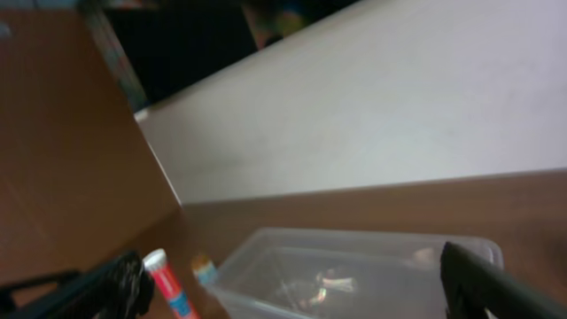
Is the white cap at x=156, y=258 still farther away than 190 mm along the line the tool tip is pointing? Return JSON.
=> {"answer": true}
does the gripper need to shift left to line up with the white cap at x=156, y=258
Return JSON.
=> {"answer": true}
